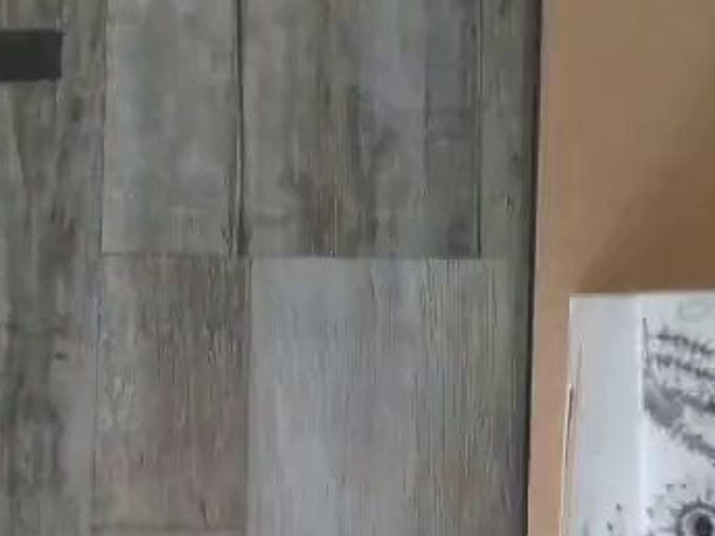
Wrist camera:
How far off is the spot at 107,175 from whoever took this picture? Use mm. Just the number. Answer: 459
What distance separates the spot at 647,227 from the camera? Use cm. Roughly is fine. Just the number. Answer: 37
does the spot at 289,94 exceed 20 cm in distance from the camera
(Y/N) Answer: Y
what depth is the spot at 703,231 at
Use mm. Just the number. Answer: 366
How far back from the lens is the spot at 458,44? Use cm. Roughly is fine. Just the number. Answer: 45
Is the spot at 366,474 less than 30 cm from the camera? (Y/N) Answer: N
